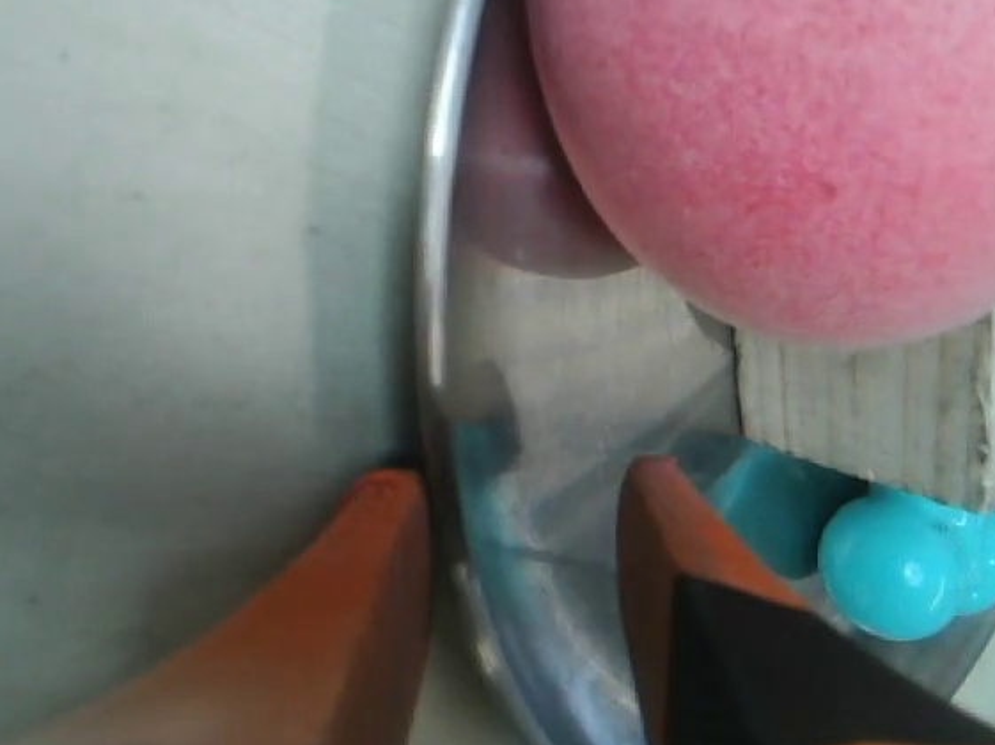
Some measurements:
Does reaching the pink ball at pixel (827, 98) mean moving the hand left or right?
Answer:
Right
